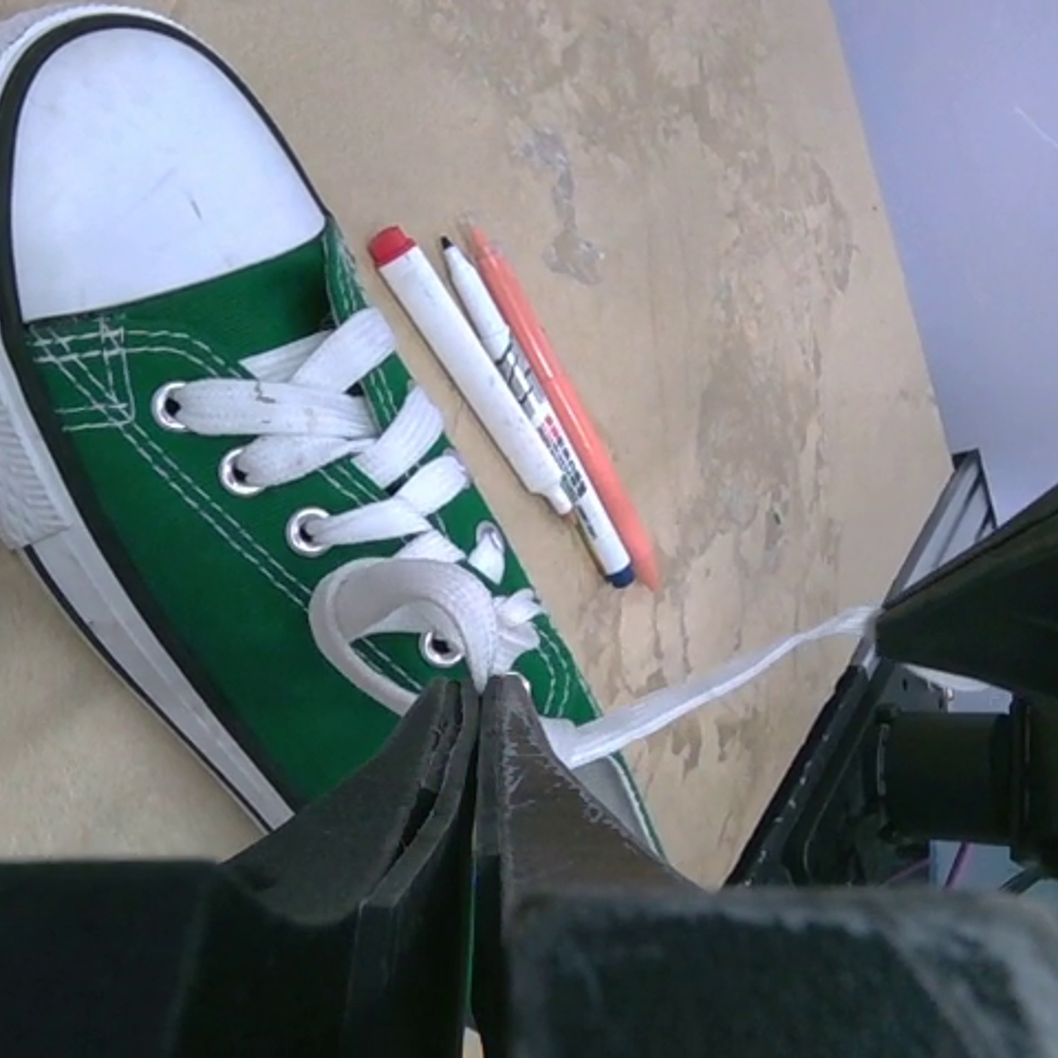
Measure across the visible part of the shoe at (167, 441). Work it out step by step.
True span ≈ 8.3 cm
Edge pixels: (1, 533), (384, 323)
Span in pixels = √((384 - 1)² + (533 - 323)²) = 437 px
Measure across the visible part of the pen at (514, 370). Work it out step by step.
True span ≈ 12.8 cm
Edge pixels: (447, 239), (625, 584)
Span in pixels = √((625 - 447)² + (584 - 239)²) = 388 px
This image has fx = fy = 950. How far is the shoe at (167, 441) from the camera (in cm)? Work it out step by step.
Depth = focal length × true span / span in pixels = 950 × 8.3 / 437 = 18.0 cm
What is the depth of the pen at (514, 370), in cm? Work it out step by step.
Depth = focal length × true span / span in pixels = 950 × 12.8 / 388 = 31.3 cm
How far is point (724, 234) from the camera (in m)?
0.431
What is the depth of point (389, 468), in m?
0.192
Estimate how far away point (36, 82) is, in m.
0.164
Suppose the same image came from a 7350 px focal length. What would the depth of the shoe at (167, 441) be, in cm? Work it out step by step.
Depth = focal length × true span / span in pixels = 7350 × 8.3 / 437 = 139.6 cm
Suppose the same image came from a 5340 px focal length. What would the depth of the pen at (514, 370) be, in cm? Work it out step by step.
Depth = focal length × true span / span in pixels = 5340 × 12.8 / 388 = 176.2 cm
